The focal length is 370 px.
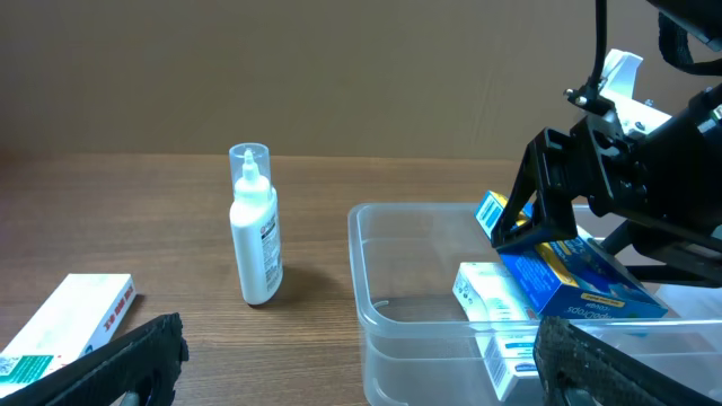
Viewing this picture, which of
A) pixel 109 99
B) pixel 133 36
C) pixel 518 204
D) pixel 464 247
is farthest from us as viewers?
pixel 109 99

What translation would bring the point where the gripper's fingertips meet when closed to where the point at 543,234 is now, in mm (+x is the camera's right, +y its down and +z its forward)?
(103, -16, 112)

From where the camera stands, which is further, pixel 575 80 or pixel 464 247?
pixel 575 80

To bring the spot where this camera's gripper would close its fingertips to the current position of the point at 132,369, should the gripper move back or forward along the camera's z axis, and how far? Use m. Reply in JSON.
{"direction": "back", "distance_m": 0.020}

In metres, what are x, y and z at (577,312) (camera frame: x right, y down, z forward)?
(0.125, 0.064, 0.212)

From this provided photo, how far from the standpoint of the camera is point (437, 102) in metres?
0.591

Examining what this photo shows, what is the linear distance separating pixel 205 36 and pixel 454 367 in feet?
1.733

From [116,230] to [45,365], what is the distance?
0.208 m

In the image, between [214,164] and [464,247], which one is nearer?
[464,247]

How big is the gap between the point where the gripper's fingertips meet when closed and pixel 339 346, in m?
0.219

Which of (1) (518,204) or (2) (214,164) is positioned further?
(2) (214,164)

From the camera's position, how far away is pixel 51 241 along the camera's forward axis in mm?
394

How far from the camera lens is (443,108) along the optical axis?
0.597 metres

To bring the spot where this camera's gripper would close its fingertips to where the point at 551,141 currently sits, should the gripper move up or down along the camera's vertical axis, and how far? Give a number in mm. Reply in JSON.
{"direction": "up", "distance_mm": 70}

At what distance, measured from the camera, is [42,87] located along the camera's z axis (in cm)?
53.9

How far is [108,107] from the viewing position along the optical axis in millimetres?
560

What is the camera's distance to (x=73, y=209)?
1.480 feet

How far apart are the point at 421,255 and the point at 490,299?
2.72 inches

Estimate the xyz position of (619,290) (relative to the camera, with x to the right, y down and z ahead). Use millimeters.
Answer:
(152, 51, 214)

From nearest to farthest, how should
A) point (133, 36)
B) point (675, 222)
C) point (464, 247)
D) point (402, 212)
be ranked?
point (675, 222), point (402, 212), point (464, 247), point (133, 36)

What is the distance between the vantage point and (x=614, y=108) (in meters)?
0.226

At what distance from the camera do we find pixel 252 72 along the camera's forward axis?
0.548 meters

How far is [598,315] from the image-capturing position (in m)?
0.213

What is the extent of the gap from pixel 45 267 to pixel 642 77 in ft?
2.776

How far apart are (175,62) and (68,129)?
21.5 cm

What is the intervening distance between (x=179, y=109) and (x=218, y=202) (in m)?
0.195

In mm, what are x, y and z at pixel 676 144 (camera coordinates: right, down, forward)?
(150, -28, 174)
